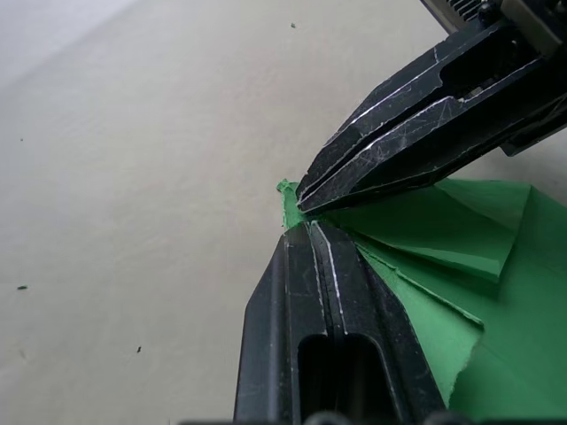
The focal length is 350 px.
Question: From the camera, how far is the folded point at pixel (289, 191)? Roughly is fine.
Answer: 0.12m

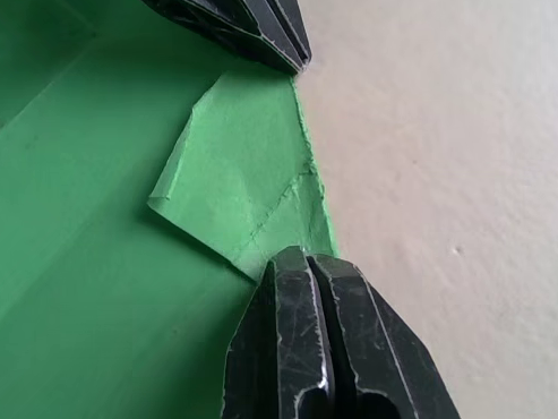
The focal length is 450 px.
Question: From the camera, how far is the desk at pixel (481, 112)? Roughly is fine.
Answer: 0.12m

